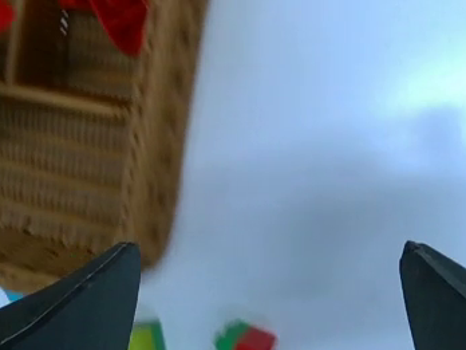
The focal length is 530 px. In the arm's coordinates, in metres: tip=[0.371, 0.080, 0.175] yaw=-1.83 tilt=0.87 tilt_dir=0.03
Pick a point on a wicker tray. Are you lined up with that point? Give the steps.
Wicker tray: at (3, 158)
Where the gripper would land if it went straight down: (369, 203)
Gap right in the image: about -0.273 m
Gap up in the image: about 0.030 m
Image right, in the arm's axes = (cos(yaw), sin(yaw)) = (cos(-1.83), sin(-1.83)) = (-0.256, -0.967)
Image up, in the arm's axes = (-sin(yaw), cos(yaw)) = (0.967, -0.256)
Move = gap right * image right + gap up * image up = -0.273 * (-0.256, -0.967) + 0.030 * (0.967, -0.256) = (0.099, 0.256) m
Goal = tip + move = (0.371, 0.080) + (0.099, 0.256) = (0.470, 0.336) m
Length of the move = sqrt(0.099^2 + 0.256^2) = 0.274 m
Lined up (within 0.02 m)? 0.274 >= 0.02, so no
